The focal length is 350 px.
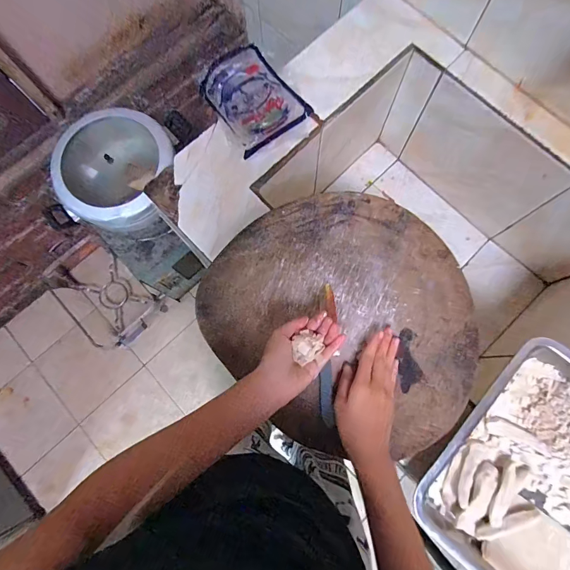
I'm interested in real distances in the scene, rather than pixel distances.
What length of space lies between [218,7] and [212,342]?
1171 millimetres

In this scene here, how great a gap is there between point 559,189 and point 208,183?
0.627 meters

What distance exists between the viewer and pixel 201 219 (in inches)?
23.09

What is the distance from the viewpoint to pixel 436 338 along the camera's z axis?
1.566 feet

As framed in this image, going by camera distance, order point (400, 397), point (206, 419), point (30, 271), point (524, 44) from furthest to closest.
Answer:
point (30, 271), point (524, 44), point (400, 397), point (206, 419)

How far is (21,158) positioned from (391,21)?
0.999 metres

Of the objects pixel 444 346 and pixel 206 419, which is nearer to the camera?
pixel 206 419

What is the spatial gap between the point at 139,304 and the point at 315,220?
40.66 inches

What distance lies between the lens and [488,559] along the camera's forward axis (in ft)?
1.491

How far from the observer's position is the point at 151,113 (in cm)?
117.0

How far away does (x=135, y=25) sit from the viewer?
1.025 m

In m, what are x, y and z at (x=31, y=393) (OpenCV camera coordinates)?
(-0.954, 0.408, 1.334)

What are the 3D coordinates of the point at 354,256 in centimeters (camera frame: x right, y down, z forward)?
(10.1, -4.1, 51.1)

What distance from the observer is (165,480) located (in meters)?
0.334

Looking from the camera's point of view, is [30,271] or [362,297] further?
[30,271]

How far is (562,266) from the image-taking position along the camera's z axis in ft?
2.478

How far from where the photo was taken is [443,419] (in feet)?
1.508

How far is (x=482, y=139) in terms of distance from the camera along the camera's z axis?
2.305 feet

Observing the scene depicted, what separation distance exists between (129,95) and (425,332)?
1140 millimetres

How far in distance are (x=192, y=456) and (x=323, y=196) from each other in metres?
0.381

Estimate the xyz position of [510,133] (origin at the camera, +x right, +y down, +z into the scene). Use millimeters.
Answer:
(406, -274, 639)

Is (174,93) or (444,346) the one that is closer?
(444,346)

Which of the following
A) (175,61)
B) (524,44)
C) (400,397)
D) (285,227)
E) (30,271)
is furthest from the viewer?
(30,271)
